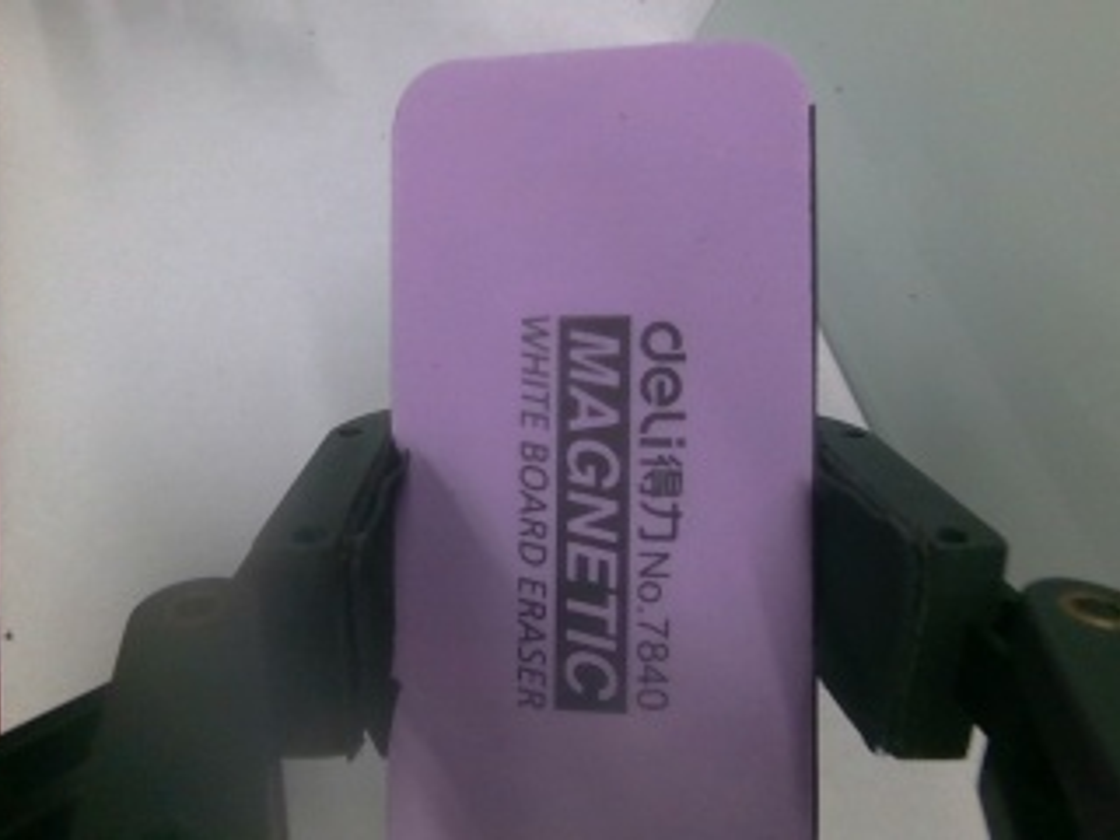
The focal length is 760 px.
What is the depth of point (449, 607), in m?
0.080
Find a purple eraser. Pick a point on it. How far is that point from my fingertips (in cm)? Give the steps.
Where the fingertips would meet: at (583, 463), depth ~ 11.2 cm
Purple eraser: at (603, 306), depth ~ 8.0 cm
Forward = object depth - fingertip depth = 8.0 - 11.2 = -3.2 cm
Right of the fingertips ~ 0.0 cm
Down from the fingertips ~ -1.8 cm
Straight-line distance = sqrt(forward**2 + right**2 + down**2) = sqrt((-3.2)**2 + 0.0**2 + (-1.8)**2) = 3.7 cm
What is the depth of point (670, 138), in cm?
8.0
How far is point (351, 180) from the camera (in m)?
0.204
